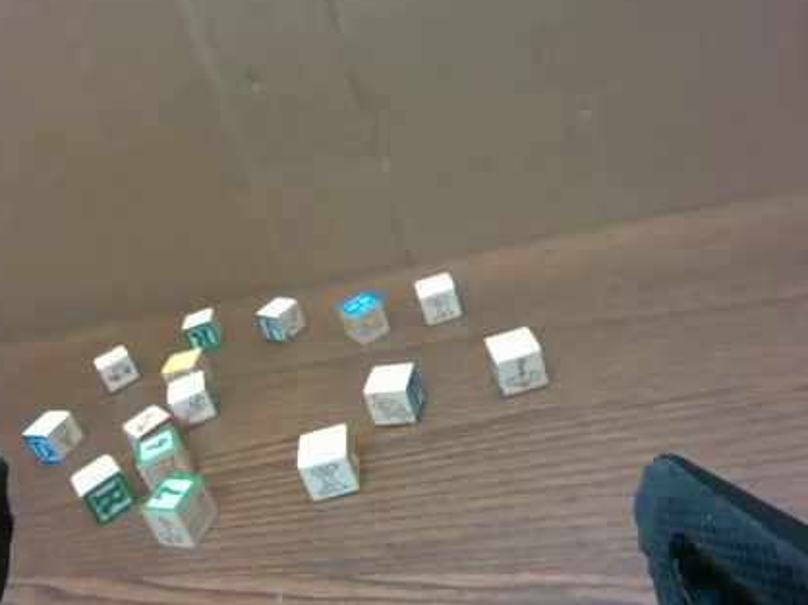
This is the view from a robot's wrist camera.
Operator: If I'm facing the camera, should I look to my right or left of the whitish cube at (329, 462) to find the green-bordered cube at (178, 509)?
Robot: right
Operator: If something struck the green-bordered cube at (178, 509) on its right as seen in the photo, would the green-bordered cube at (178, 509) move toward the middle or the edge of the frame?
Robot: the edge
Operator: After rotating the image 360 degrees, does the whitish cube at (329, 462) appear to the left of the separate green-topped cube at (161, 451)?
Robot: no
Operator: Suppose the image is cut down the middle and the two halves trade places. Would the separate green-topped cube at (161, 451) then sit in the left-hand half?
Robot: no
